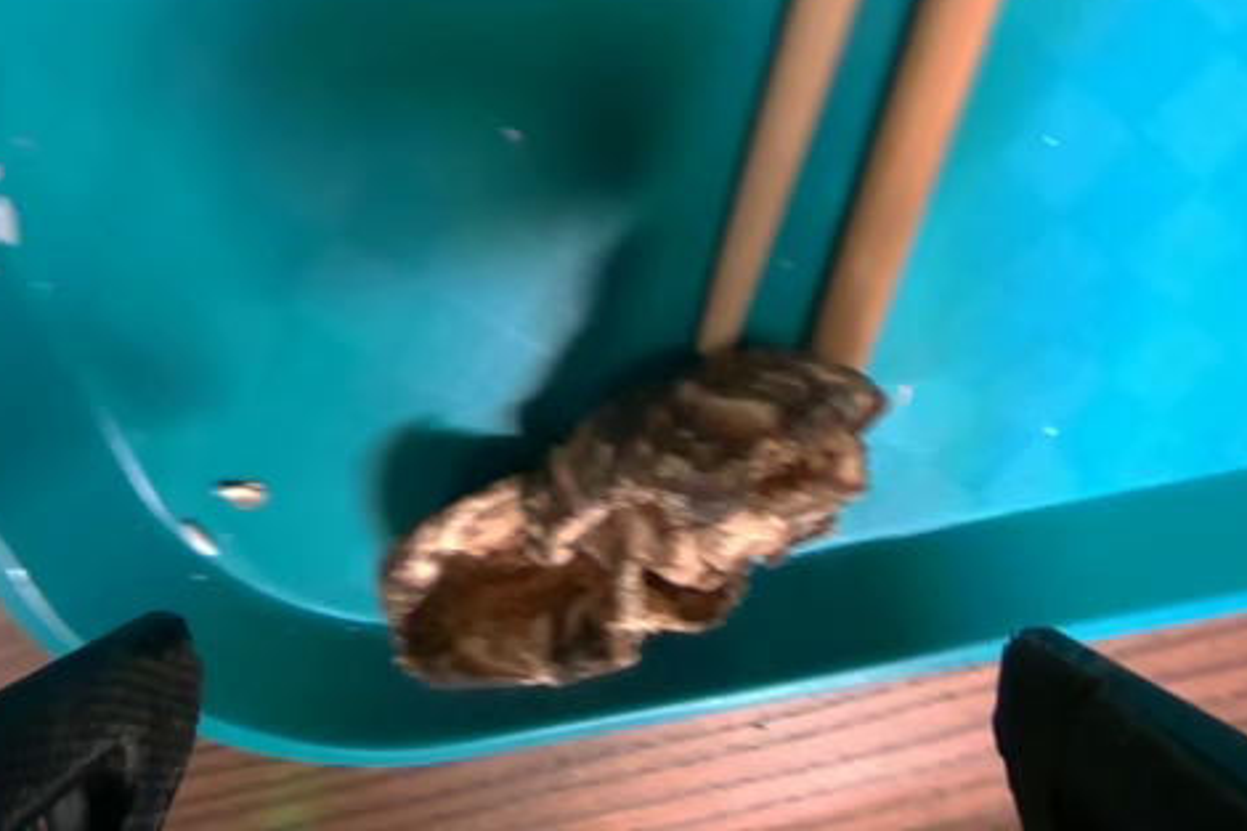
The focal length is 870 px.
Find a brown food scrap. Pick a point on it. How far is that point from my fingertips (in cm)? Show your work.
Where the fingertips would meet: pixel (593, 660), depth: about 9.5 cm
Brown food scrap: pixel (595, 553), depth: about 10.7 cm
Forward = object depth - fingertip depth = 10.7 - 9.5 = 1.2 cm
Right of the fingertips: about 0.0 cm
Down from the fingertips: about -0.9 cm
Straight-line distance = sqrt(forward^2 + right^2 + down^2) = sqrt(1.2^2 + 0.0^2 + (-0.9)^2) = 1.5 cm
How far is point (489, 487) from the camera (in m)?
0.117
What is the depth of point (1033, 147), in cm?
10.4
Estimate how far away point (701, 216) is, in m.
0.106
